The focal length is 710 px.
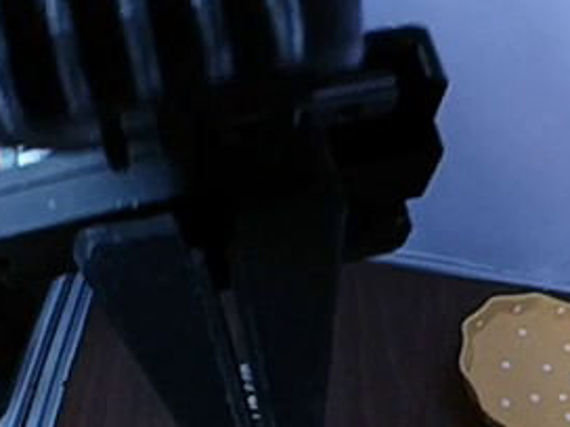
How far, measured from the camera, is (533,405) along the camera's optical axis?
555 mm

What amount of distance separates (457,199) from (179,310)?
633 mm

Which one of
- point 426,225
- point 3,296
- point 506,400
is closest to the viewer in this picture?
point 3,296

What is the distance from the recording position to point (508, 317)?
2.063 ft

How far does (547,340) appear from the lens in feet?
2.036

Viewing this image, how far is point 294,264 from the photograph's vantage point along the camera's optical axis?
0.397ft

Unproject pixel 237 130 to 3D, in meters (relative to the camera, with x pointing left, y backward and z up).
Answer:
(0.008, -0.125, 0.015)

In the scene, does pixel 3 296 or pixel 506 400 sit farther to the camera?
pixel 506 400

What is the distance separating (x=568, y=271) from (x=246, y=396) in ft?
2.392

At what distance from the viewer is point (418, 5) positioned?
59.6 centimetres

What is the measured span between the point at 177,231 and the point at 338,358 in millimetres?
473

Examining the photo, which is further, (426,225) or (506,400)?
(426,225)

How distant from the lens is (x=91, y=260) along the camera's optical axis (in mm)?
117

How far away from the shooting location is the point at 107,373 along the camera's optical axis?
1.697 ft

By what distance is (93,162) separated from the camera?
0.402 ft

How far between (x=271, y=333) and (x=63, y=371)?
1.422 feet

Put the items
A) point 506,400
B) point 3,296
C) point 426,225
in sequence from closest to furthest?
1. point 3,296
2. point 506,400
3. point 426,225

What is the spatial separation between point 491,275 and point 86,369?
1.477 ft

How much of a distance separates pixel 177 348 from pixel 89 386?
41.9 cm

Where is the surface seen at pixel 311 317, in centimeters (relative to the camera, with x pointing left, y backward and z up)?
(-0.4, -12.2, -1.8)

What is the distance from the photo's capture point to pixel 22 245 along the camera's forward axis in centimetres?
11.9

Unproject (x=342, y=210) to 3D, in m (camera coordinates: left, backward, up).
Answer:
(-0.010, -0.122, 0.001)
